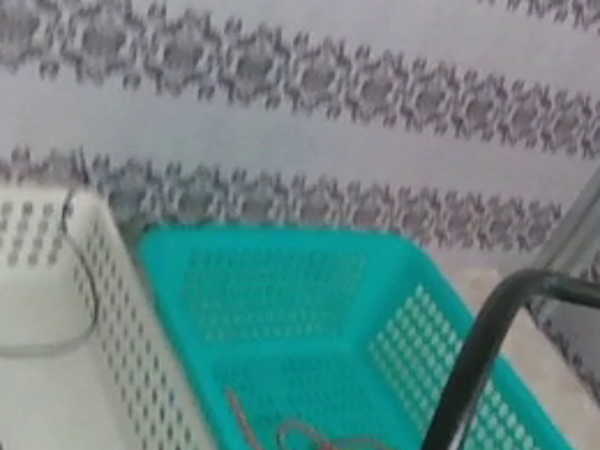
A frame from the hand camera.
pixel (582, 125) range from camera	90.0cm
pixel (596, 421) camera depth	86.8cm
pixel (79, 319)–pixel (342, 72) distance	27.9cm
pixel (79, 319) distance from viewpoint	69.3cm
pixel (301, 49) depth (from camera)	70.0cm
